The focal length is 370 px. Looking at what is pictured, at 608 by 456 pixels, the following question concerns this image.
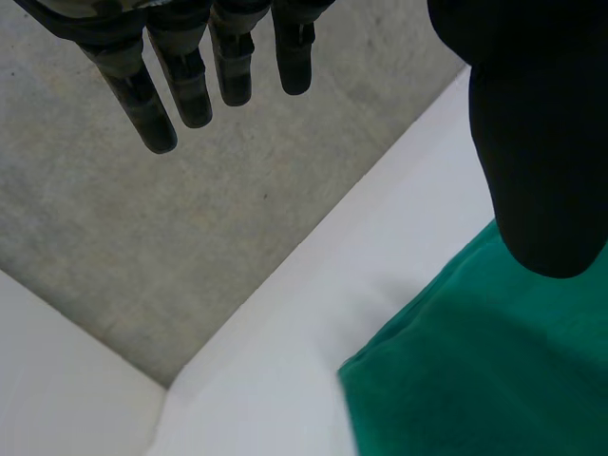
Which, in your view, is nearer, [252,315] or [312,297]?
[312,297]

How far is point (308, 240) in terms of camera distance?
0.63 meters

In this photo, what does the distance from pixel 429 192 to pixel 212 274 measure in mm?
390

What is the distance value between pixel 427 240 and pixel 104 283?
0.51 meters

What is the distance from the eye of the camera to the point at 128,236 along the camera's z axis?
1.947 ft

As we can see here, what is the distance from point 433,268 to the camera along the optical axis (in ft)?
0.94

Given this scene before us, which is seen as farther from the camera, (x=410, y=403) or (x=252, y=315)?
(x=252, y=315)

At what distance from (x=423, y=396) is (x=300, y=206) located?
46.1 cm

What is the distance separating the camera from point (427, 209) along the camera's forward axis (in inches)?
14.31

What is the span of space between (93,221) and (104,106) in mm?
177

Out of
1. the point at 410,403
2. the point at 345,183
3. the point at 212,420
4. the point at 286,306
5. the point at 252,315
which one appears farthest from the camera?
the point at 345,183

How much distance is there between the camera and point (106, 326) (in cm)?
60.6

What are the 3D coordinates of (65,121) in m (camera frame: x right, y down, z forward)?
(-0.359, -0.165, 0.553)

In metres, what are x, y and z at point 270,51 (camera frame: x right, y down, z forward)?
(-0.056, -0.289, 0.597)

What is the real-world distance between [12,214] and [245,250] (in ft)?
1.16

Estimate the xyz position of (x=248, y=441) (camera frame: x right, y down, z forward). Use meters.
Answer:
(-0.047, 0.174, 0.307)

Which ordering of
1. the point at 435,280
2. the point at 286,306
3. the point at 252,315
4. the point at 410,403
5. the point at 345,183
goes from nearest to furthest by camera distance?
the point at 410,403 < the point at 435,280 < the point at 286,306 < the point at 252,315 < the point at 345,183

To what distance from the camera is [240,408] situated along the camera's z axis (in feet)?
1.18

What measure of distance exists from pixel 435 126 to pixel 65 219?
577 mm

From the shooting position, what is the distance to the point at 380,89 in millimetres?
644

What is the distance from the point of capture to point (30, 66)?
53.4 cm

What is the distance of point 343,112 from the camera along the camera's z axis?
63.6 centimetres

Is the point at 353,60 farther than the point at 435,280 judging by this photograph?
Yes
